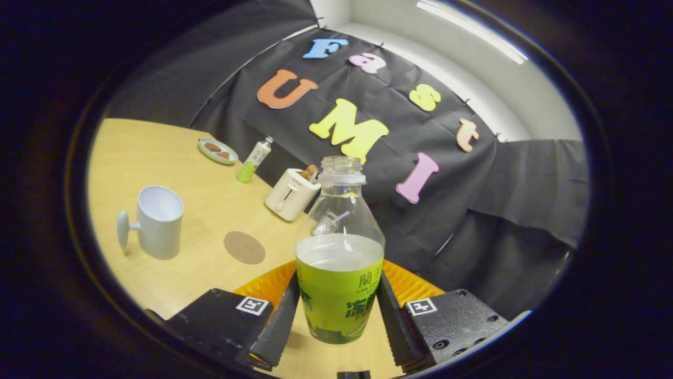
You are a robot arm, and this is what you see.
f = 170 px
The uncapped bottle @ (339, 252) has a depth from the camera of 9cm.
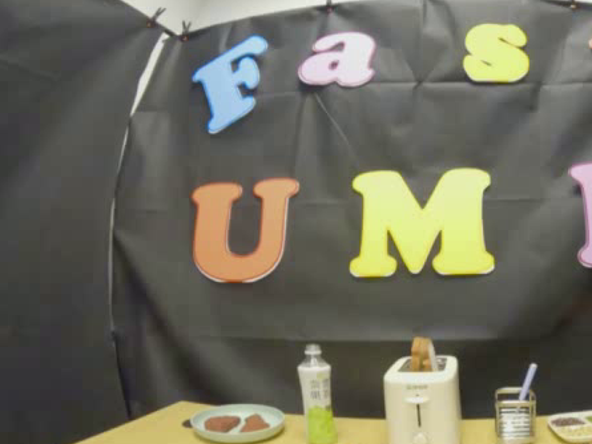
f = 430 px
Point (419, 399) has a depth from the camera of 62cm.
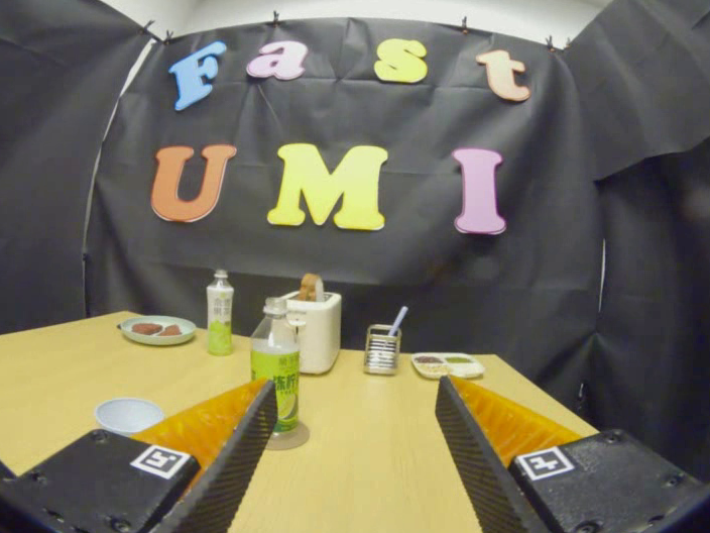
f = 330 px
The wooden bench @ (374, 478) has a depth from the camera of 30cm.
